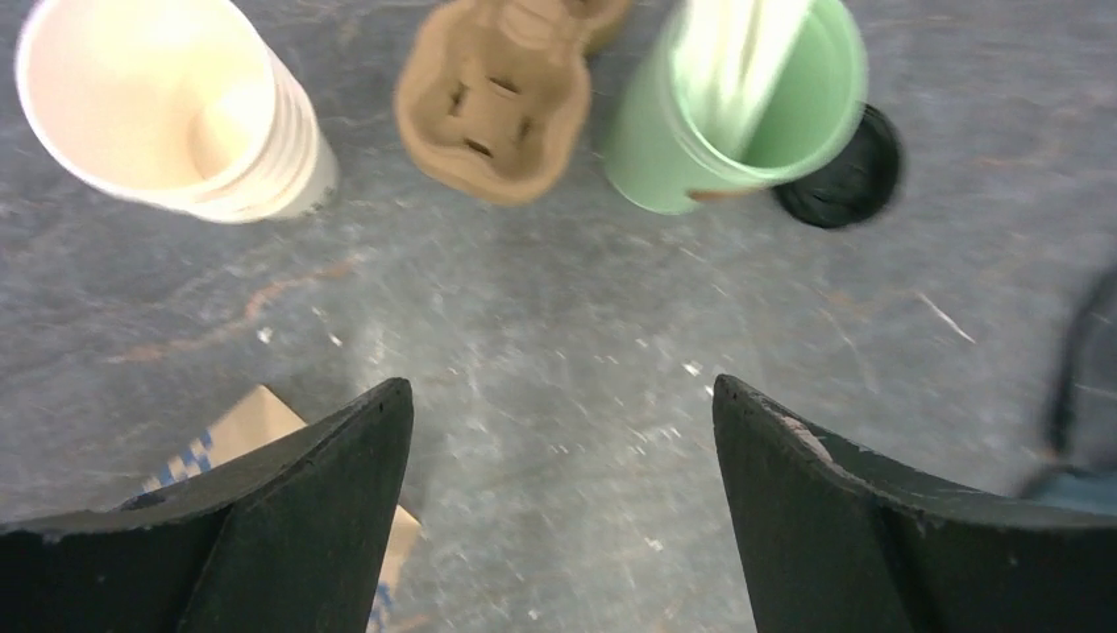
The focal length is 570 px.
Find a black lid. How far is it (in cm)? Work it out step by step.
Location: (839, 194)
Opposite edges: (802, 221), (898, 135)
Span in the image = sqrt((898 - 802)^2 + (221 - 135)^2) = 129 px
Real span: about 9.2 cm
Depth = focal length * real span / span in the image = 570 * 9.2 / 129 = 40.7 cm
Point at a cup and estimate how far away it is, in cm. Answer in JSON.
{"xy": [668, 172], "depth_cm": 34.0}
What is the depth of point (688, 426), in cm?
45.2
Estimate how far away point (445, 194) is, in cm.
41.1
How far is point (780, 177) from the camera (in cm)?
28.8
